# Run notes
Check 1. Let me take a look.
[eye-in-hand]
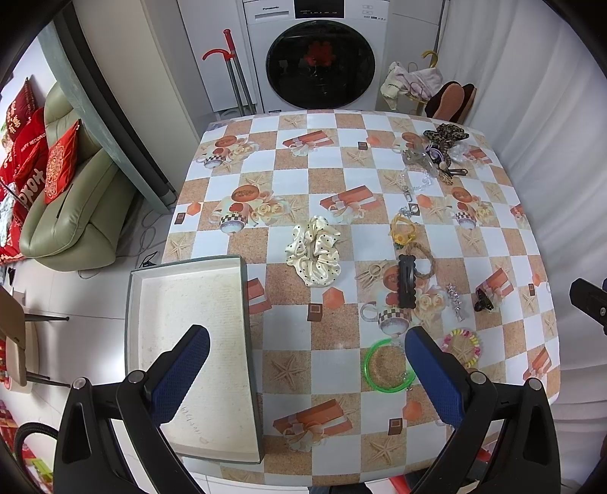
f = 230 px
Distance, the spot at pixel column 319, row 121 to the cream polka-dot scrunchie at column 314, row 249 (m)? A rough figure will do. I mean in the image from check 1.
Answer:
approx. 0.34 m
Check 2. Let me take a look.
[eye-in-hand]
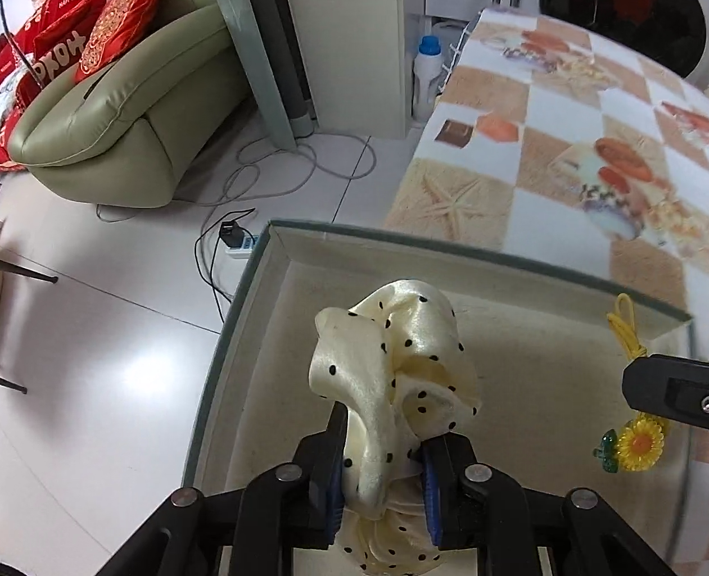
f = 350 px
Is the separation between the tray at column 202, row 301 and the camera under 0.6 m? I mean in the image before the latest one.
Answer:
yes
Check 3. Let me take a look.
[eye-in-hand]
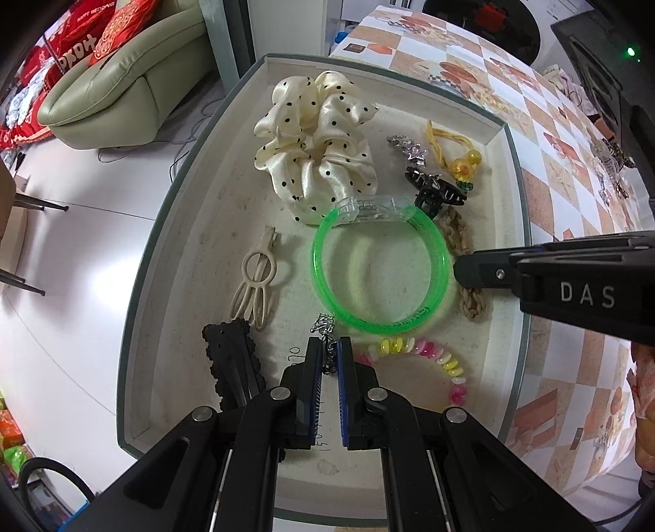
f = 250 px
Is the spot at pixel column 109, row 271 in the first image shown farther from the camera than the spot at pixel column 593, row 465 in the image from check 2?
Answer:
yes
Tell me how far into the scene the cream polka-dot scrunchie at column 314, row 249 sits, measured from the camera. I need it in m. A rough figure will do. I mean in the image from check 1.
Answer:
approx. 0.32 m
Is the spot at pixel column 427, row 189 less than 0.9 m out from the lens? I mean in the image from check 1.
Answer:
yes
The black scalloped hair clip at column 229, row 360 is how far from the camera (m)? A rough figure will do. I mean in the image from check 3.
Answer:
approx. 0.12 m
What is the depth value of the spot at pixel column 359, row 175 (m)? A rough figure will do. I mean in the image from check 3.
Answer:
approx. 0.13 m
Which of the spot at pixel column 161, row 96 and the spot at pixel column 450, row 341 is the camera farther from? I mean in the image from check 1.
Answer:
the spot at pixel column 161, row 96
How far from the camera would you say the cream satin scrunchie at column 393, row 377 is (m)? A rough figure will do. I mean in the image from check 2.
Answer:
approx. 0.09 m
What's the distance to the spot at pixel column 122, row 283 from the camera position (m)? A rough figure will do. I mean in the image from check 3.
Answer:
approx. 0.67 m
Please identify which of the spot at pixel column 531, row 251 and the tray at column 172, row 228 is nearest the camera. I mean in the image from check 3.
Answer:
the spot at pixel column 531, row 251
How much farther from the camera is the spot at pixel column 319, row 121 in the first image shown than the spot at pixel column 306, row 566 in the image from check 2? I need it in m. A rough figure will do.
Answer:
0.36 m
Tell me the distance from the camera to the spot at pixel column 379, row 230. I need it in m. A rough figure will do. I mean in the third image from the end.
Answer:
approx. 0.37 m
